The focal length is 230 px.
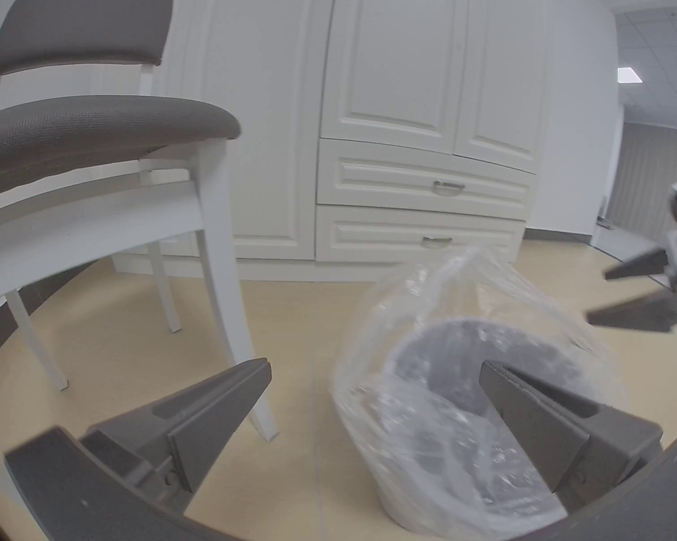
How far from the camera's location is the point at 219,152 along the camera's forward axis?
0.519ft

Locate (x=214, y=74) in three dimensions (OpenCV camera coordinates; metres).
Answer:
(-0.352, -0.506, 0.460)

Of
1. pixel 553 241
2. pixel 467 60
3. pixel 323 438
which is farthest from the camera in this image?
pixel 553 241

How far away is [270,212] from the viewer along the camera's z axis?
0.656 m

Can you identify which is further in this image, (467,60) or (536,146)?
(536,146)

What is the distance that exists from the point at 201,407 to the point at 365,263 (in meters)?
0.722

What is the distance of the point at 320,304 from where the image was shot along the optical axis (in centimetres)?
68.1

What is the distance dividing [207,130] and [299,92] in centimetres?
52.6

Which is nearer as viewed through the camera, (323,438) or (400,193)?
(323,438)

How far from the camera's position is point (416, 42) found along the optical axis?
17.14 inches

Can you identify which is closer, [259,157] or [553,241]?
[259,157]

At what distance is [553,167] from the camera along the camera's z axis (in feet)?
3.542

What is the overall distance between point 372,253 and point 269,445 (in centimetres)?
58.1

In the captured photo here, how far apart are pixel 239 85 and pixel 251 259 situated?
50.8 centimetres

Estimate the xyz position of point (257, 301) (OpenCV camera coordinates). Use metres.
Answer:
(-0.241, 0.092, 0.679)

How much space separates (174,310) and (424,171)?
0.766 metres

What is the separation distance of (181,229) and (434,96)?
2.290ft

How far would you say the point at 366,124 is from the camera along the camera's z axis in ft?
1.799

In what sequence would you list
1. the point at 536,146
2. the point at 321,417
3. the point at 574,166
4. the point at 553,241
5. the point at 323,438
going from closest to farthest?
the point at 323,438 < the point at 321,417 < the point at 536,146 < the point at 574,166 < the point at 553,241

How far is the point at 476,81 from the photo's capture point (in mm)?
483

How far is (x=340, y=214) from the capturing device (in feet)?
2.197

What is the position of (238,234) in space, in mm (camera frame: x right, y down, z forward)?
(-308, -106, 686)

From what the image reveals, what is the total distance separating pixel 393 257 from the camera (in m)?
0.753
